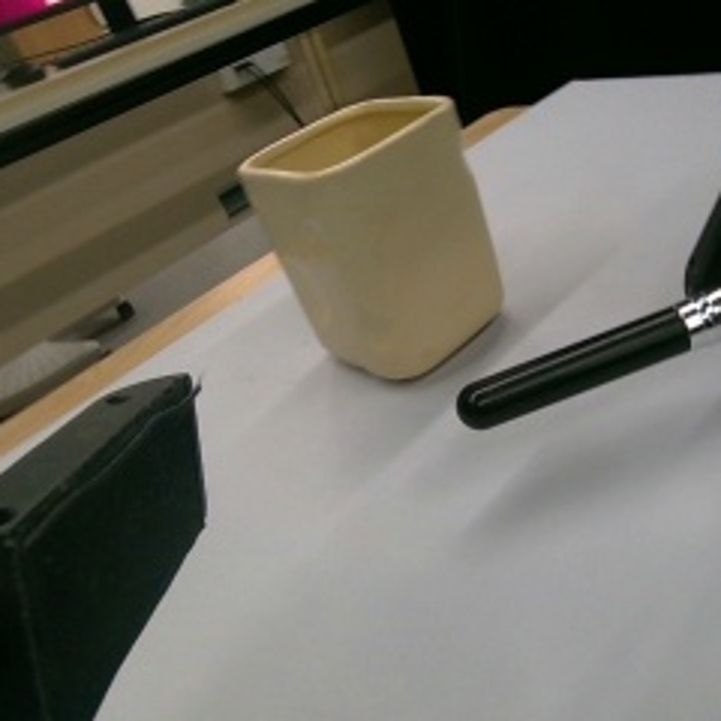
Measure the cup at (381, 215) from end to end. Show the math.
Physical span ~ 13.3 cm
Opposite edges: (332, 114), (449, 354)
Span in the image = sqrt((449 - 332)**2 + (354 - 114)**2) = 267 px
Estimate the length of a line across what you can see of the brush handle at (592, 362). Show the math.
Physical span ~ 8.0 cm
Opposite edges: (458, 414), (685, 326)
Span in the image = sqrt((685 - 458)**2 + (414 - 326)**2) = 243 px
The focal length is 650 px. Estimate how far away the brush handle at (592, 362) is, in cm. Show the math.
Depth = focal length * physical span / span in the image = 650 * 8.0 / 243 = 21.4 cm
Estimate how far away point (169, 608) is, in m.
0.24
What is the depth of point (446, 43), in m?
1.38
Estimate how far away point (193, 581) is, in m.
0.25
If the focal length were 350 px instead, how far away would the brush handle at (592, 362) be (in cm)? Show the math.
Depth = focal length * physical span / span in the image = 350 * 8.0 / 243 = 11.5 cm
